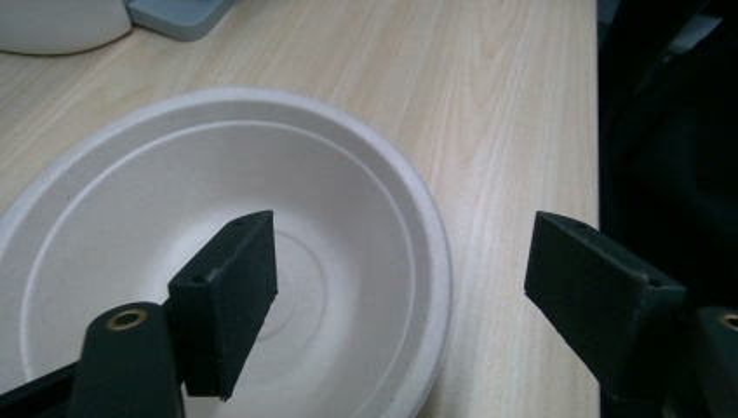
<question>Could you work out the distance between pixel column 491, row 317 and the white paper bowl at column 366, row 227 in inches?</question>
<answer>2.6 inches</answer>
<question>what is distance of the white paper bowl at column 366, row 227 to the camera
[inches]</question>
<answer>5.7 inches</answer>
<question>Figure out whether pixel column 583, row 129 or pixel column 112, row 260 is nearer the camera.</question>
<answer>pixel column 112, row 260</answer>
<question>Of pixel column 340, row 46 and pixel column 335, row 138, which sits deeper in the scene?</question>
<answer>pixel column 340, row 46</answer>
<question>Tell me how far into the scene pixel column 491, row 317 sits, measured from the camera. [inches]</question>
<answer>6.2 inches</answer>
